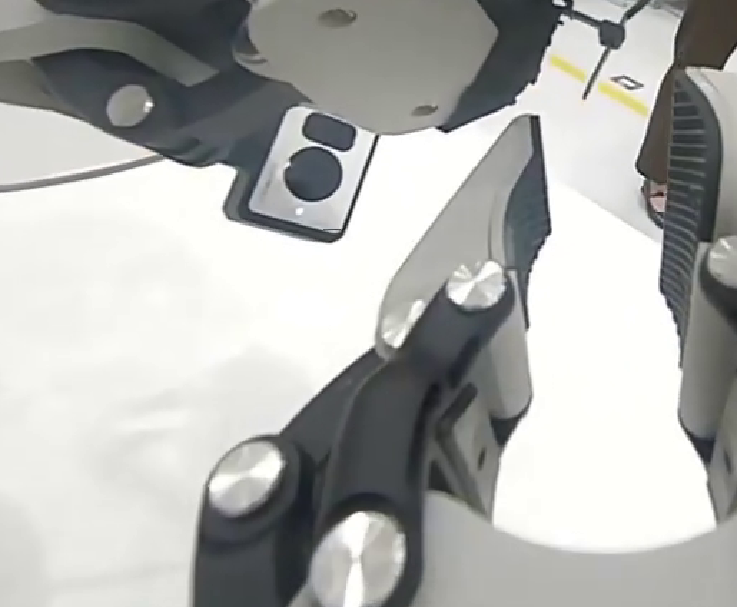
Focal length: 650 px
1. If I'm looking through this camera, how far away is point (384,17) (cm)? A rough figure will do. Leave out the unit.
11
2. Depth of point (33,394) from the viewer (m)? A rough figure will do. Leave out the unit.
0.36
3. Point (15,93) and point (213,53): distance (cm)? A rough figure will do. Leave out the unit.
5
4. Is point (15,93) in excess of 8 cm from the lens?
yes
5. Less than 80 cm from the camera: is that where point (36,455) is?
yes
